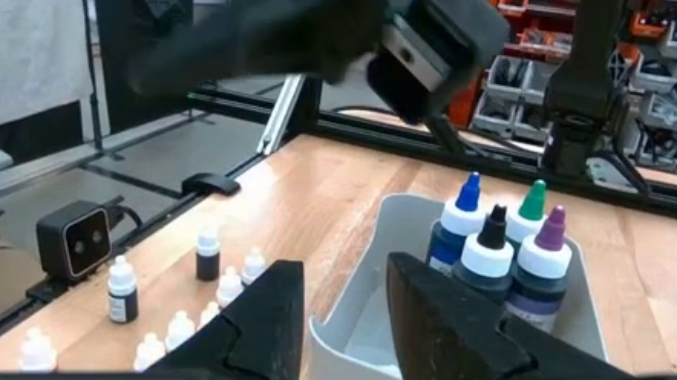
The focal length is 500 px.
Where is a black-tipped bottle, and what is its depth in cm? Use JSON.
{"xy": [481, 268], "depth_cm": 28.5}
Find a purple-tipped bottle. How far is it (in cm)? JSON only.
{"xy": [538, 288], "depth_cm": 28.7}
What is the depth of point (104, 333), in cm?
33.1
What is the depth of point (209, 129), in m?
3.145
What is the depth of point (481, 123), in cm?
213.8
